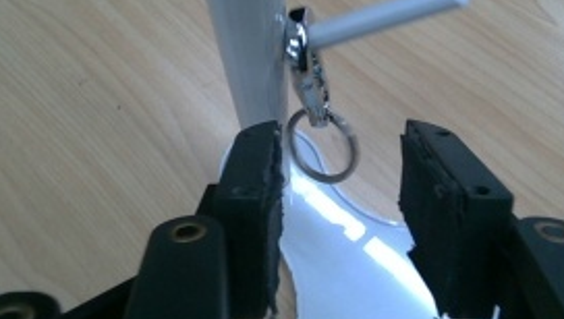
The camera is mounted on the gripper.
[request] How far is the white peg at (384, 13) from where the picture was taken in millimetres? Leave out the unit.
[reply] 112
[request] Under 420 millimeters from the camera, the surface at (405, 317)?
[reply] yes
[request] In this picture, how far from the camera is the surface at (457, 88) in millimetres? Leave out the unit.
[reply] 275
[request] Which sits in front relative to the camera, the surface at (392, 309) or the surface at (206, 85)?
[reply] surface at (392, 309)
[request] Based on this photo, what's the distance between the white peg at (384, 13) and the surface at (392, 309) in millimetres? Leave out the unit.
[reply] 160
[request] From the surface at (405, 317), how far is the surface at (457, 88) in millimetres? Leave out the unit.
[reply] 142
